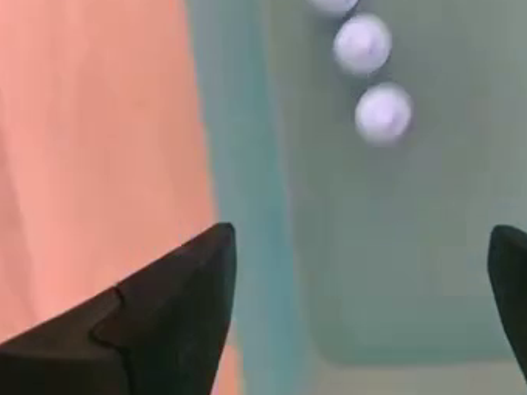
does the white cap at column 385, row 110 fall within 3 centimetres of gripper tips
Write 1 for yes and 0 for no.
0
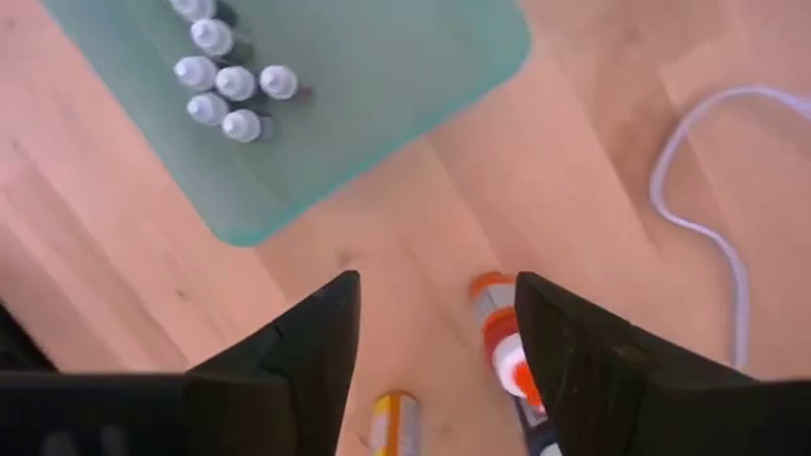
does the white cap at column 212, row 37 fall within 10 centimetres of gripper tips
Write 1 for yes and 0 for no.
0
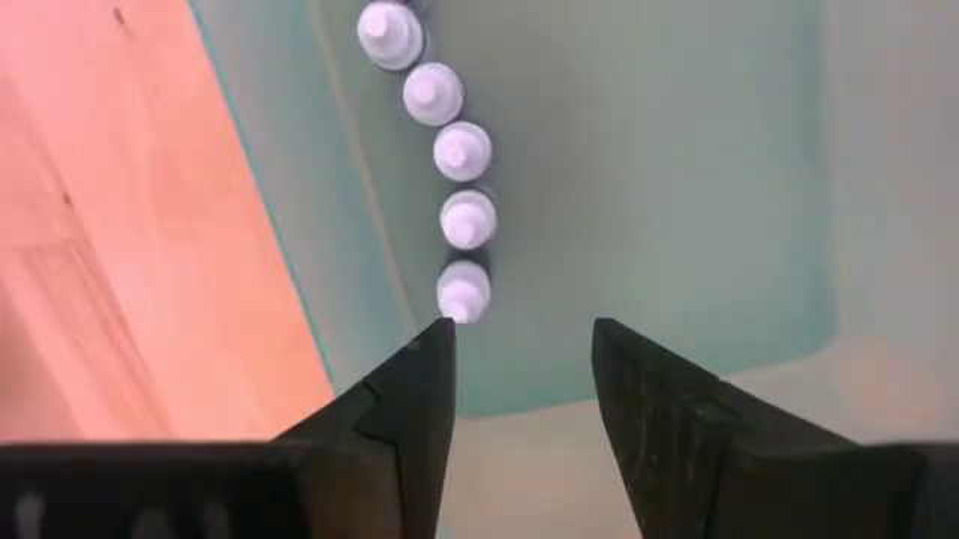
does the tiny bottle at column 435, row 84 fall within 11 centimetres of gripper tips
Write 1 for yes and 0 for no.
1
